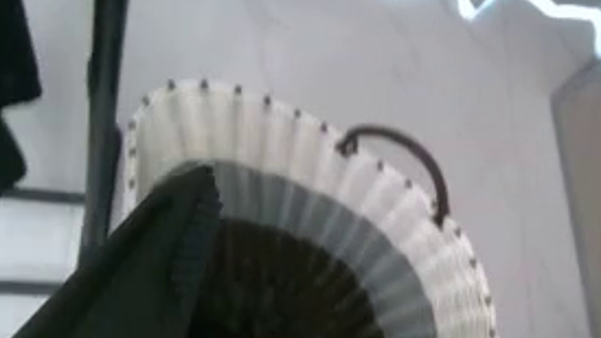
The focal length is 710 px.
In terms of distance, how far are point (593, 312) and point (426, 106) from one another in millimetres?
520

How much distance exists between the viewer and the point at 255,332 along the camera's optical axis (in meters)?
1.096

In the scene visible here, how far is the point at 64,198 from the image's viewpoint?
3.719 ft

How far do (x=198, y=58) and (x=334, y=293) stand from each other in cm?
50.5

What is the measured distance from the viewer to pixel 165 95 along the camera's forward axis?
0.781 m

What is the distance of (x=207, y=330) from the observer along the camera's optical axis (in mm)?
1075

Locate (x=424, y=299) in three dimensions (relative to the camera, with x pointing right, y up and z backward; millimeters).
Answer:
(158, -166, -883)

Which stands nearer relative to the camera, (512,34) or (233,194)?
(233,194)

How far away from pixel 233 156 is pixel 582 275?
805 mm

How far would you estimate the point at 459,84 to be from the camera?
1436 mm

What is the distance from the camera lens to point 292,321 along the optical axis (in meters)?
1.096

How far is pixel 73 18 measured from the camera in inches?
49.82

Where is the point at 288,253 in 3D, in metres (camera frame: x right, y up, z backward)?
(-0.014, -0.123, -1.049)

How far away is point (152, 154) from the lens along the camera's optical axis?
80.0 cm

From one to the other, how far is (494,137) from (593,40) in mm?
422

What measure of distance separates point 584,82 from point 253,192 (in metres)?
0.838

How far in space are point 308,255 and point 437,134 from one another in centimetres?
46.3

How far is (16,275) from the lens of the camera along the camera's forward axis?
3.541ft

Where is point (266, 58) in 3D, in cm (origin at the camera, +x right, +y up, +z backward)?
(-5.6, 20.2, -133.9)
